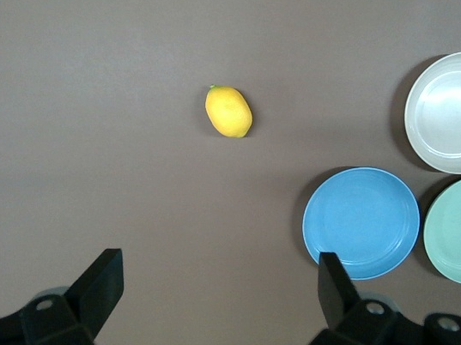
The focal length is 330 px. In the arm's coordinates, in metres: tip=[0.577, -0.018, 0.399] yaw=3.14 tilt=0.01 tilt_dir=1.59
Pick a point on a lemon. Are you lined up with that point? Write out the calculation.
Lemon: pixel (228, 112)
Where the gripper would land: (236, 155)
Gap right in the image ≈ -0.008 m
Gap up in the image ≈ 0.074 m
Image right, in the arm's axes = (cos(yaw), sin(yaw)) = (cos(3.14), sin(3.14)) = (-1.000, 0.002)
Image up, in the arm's axes = (-sin(yaw), cos(yaw)) = (-0.002, -1.000)
Move = gap right * image right + gap up * image up = -0.008 * (-1.000, 0.002) + 0.074 * (-0.002, -1.000) = (0.008, -0.074) m
Goal = tip + move = (0.577, -0.018) + (0.008, -0.074) = (0.585, -0.092) m
Length of the move = sqrt(0.008^2 + (-0.074)^2) = 0.074 m
Lined up (within 0.02 m)? 0.074 >= 0.02, so no
